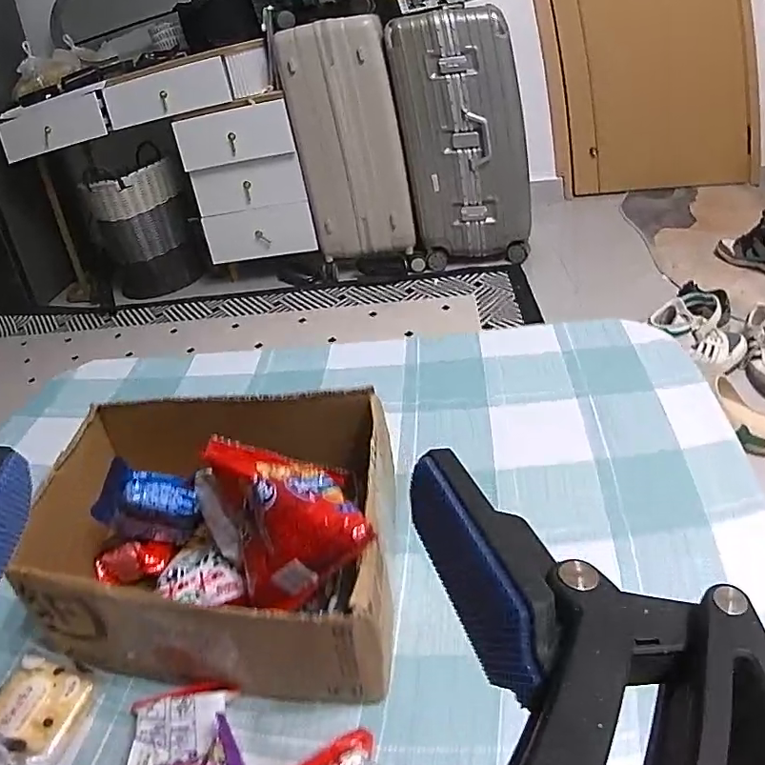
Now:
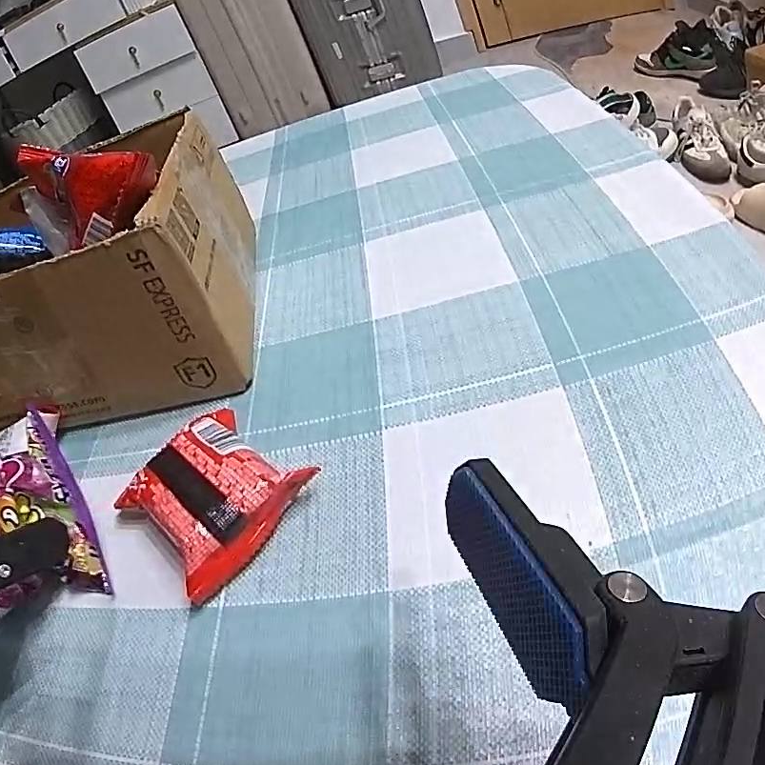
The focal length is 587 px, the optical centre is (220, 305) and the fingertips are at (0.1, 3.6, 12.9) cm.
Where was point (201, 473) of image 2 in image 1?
out of view
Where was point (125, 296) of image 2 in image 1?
[310, 647]
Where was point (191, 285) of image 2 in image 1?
[377, 650]
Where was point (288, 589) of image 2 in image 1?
out of view
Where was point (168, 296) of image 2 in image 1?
[352, 654]
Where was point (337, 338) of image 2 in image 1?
[466, 667]
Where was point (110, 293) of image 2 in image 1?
[297, 643]
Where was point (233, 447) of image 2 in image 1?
out of view
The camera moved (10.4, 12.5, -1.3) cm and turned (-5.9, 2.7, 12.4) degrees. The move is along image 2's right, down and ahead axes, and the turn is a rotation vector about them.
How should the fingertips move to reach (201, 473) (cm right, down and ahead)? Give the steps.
Match in image 1: out of view, so can't triangulate
Depth by eye ≈ 22.3 cm
Right of the camera ≈ -0.7 cm
Down from the camera ≈ 6.6 cm
Offset = (right, down, depth) - fingertips = (-0.7, 6.6, 22.3) - (0.1, 3.6, 12.9) = (-0.8, 3.0, 9.4) cm
Between the fingers? no
